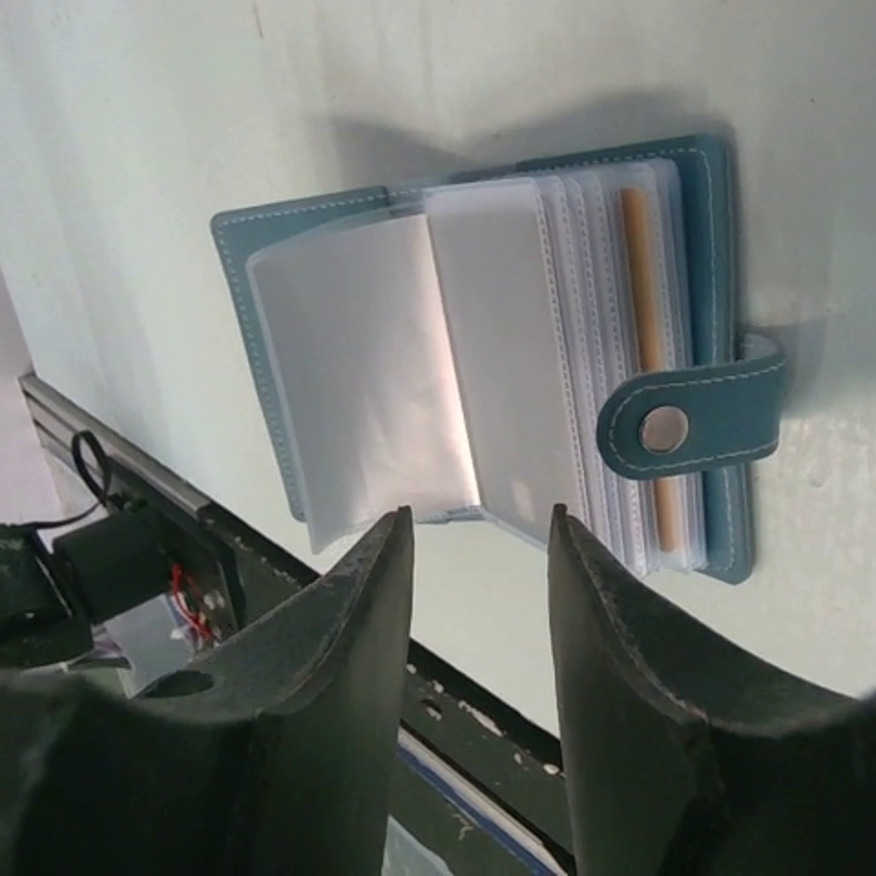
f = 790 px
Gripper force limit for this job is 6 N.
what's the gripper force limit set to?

The gripper force limit is 6 N.

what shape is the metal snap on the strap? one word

Round

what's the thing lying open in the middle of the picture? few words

A teal card holder with clear sleeves

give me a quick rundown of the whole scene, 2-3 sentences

A teal card holder lies open on a whitish, slightly marked surface, showing its translucent sleeves and a strap with a metal snap. Two dark gripper fingers reach in from the bottom edge. Past the edge of the surface at lower left there are some dark objects, a black cable and red wires.

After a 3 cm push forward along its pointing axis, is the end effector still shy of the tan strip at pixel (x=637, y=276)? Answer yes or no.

Yes.

